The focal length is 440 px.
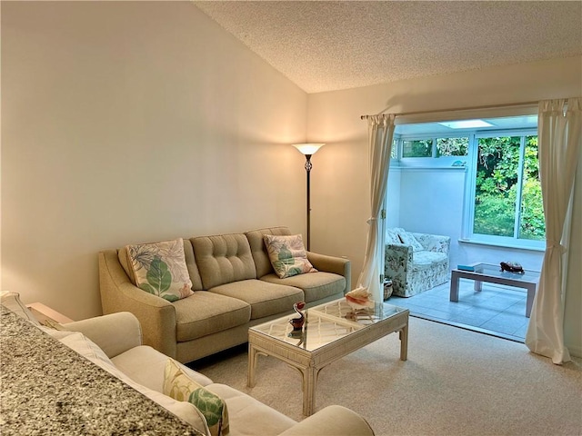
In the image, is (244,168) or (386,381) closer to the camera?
(386,381)

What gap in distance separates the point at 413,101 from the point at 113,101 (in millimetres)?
2797

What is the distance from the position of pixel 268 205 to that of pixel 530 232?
389cm

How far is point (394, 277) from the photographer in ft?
17.5

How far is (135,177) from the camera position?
3.69 m

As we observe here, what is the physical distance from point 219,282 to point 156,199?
2.98 feet

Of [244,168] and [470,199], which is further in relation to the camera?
[470,199]

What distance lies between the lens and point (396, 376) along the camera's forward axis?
3.15 meters

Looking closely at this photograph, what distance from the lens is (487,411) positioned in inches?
106

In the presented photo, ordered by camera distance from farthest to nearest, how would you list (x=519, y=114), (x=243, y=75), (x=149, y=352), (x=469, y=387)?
(x=243, y=75) → (x=519, y=114) → (x=469, y=387) → (x=149, y=352)

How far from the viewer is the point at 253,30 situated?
13.4 feet

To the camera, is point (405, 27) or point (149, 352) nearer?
point (149, 352)

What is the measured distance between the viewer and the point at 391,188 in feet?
23.1

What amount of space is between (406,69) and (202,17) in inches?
77.1

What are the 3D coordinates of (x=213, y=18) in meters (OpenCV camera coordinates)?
(-0.71, -1.83, 4.06)

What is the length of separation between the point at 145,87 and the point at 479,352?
11.5 feet

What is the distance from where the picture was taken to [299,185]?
208 inches

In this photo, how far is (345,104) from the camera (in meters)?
4.96

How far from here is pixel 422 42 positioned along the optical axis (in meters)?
3.68

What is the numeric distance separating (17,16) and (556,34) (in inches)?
149

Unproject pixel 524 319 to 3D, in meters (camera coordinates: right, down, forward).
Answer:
(2.42, 1.05, 4.60)

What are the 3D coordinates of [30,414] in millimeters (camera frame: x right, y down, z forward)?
(-415, 313, 706)

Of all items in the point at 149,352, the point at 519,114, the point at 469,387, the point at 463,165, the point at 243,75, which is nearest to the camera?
the point at 149,352
